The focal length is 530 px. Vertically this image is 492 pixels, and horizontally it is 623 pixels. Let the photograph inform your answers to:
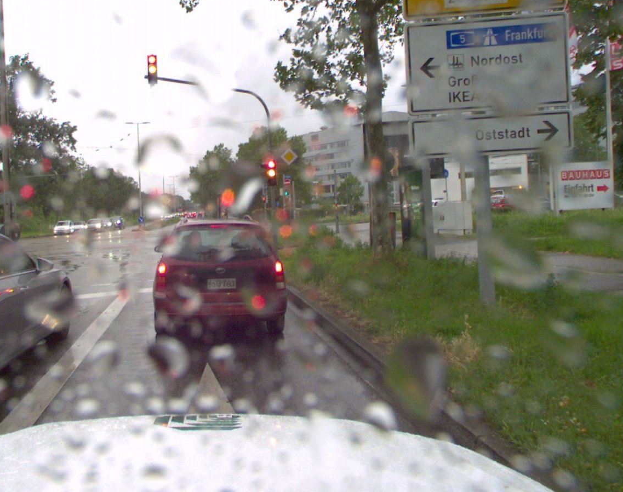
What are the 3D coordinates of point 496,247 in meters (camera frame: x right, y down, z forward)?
(5.10, 0.00, 17.10)

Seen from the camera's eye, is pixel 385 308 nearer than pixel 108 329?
No

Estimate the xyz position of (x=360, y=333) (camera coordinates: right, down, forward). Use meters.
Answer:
(0.50, 1.00, 6.59)

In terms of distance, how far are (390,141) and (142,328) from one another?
4001 mm

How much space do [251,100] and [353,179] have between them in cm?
993

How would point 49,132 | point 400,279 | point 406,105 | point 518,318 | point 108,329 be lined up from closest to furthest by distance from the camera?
point 108,329 < point 518,318 < point 406,105 < point 400,279 < point 49,132

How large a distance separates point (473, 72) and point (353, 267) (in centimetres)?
492

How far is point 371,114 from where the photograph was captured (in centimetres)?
734

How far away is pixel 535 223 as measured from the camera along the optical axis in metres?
21.3

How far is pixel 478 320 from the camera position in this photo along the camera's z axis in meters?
6.99

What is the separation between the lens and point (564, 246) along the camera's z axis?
1597 cm

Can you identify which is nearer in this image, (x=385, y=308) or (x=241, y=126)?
(x=385, y=308)

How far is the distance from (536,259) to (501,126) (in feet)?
24.2

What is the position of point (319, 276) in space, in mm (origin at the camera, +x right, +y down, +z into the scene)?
(44, 535, 10065)

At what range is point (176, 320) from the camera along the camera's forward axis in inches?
237

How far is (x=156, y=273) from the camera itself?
6012 mm

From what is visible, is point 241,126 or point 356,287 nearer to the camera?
point 356,287

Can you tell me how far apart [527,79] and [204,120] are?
11145mm

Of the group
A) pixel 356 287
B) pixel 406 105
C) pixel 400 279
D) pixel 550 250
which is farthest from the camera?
pixel 550 250

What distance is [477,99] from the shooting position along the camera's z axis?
287 inches

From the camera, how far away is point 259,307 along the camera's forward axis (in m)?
6.22

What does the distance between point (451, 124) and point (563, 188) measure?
785 inches

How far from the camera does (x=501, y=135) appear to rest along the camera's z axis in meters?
7.33
